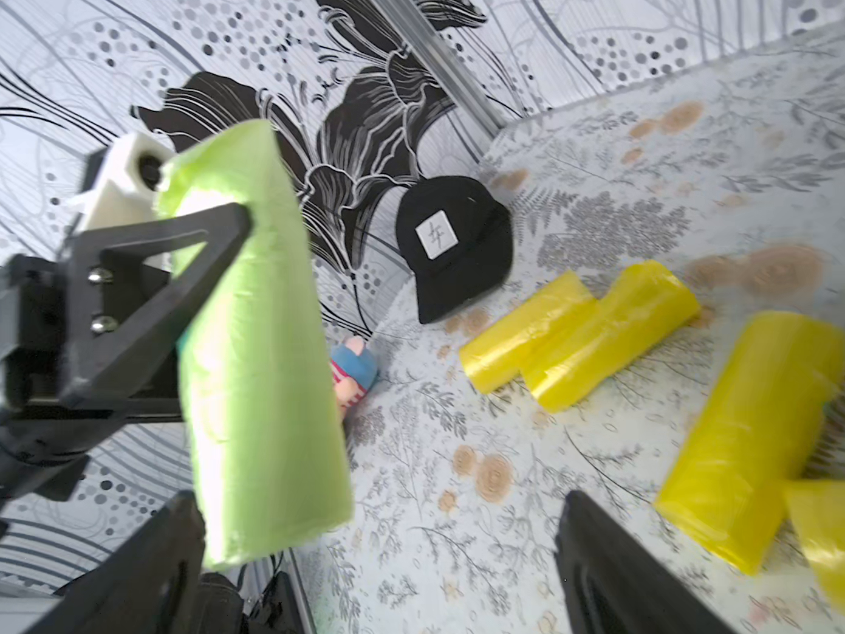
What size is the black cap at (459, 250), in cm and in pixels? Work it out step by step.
Real span ~ 18.1 cm
Opposite edges: (439, 177), (473, 299)
Span in the image = sqrt((473 - 439)**2 + (299 - 177)**2) = 127 px
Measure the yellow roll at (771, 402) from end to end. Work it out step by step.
Real span ~ 13.3 cm
Opposite edges: (702, 544), (813, 318)
Span in the image = sqrt((813 - 702)**2 + (544 - 318)**2) = 252 px
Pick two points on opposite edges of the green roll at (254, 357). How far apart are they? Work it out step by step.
Real span ~ 15.1 cm
Opposite edges: (224, 131), (280, 549)
Span in the image = sqrt((280 - 224)**2 + (549 - 131)**2) = 422 px
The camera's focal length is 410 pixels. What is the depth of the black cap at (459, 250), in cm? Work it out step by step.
Depth = focal length * real span / span in the image = 410 * 18.1 / 127 = 58.4 cm
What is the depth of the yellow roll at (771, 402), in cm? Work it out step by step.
Depth = focal length * real span / span in the image = 410 * 13.3 / 252 = 21.6 cm
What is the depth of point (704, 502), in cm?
21.7
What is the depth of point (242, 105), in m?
0.630
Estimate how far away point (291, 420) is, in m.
0.133
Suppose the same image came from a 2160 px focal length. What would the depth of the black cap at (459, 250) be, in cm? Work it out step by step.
Depth = focal length * real span / span in the image = 2160 * 18.1 / 127 = 307.8 cm
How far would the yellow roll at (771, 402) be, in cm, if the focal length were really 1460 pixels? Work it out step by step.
Depth = focal length * real span / span in the image = 1460 * 13.3 / 252 = 77.1 cm
